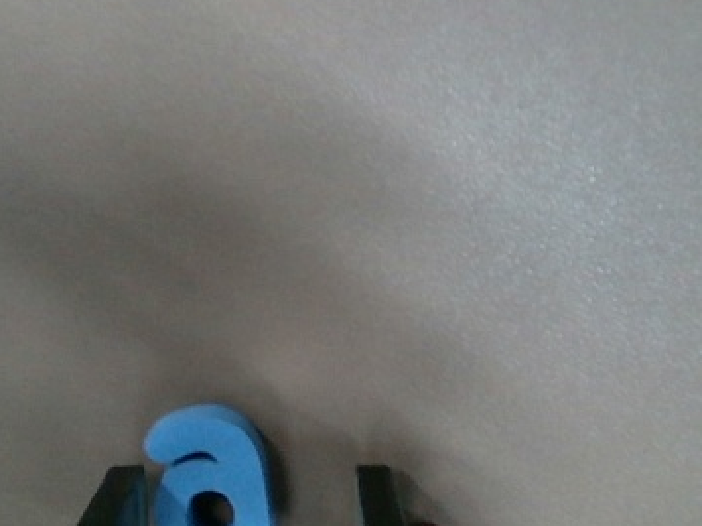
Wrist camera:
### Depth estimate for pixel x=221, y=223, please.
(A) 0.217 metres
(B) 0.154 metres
B

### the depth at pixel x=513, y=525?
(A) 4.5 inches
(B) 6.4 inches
B

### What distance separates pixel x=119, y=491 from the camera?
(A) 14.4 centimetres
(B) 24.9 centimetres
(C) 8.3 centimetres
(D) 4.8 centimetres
A

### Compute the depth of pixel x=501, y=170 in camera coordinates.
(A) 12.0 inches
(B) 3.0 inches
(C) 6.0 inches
C

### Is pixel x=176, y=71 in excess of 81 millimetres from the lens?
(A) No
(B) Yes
B

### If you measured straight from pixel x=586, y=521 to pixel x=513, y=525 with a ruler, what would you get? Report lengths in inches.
0.6 inches

